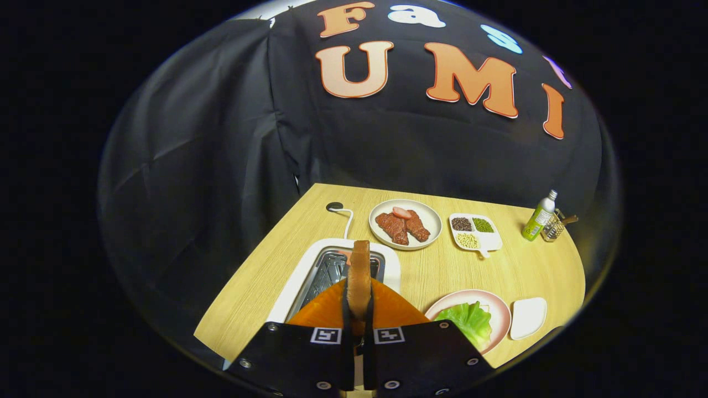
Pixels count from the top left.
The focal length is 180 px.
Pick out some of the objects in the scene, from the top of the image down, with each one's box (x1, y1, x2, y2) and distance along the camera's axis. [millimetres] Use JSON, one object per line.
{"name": "white round plate", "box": [369, 199, 442, 250], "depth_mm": 503}
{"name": "brown cooked meat", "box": [405, 210, 430, 242], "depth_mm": 474}
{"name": "brown cooked meat", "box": [375, 213, 409, 245], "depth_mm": 459}
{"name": "white divided dish", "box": [449, 213, 502, 258], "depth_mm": 407}
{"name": "brown cooked meat", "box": [346, 240, 371, 321], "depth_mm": 102}

